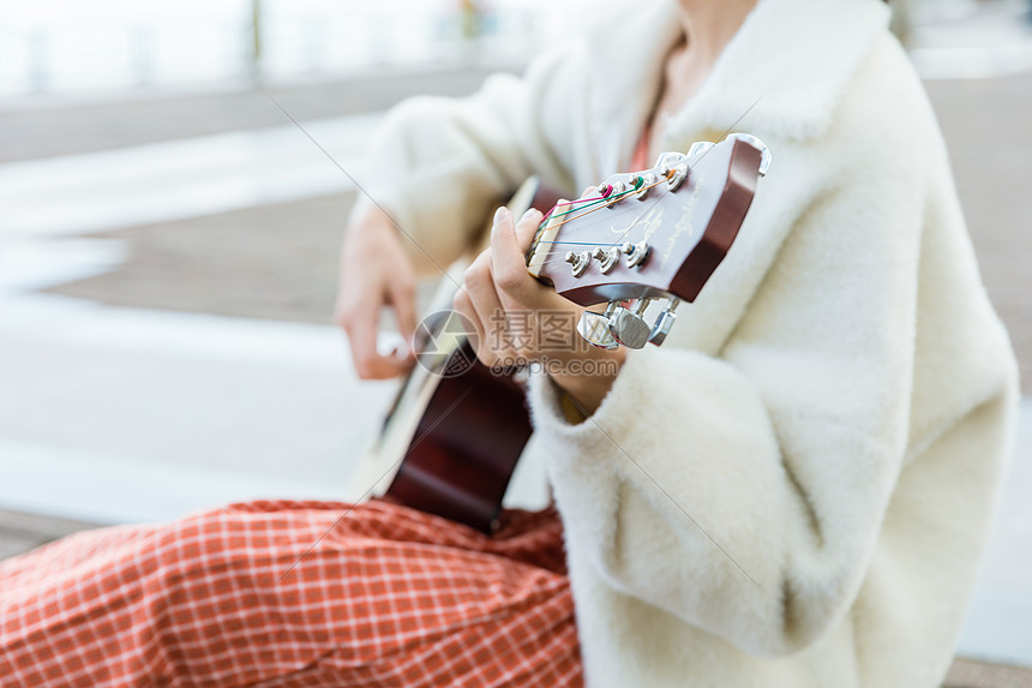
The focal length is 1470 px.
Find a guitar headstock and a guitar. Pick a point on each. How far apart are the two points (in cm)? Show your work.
Guitar headstock: at (648, 237), depth: about 101.7 cm
Guitar: at (601, 267), depth: about 105.8 cm
Difference in the image plane: about 3.5 cm
Depth difference = 105.8 - 101.7 = 4.1 cm
Straight-line distance = sqrt(difference in the image plane^2 + depth difference^2) = sqrt(3.5^2 + 4.1^2) = 5.4 cm
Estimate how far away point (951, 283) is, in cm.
130.0
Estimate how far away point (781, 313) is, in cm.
129.1
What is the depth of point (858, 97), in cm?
125.5
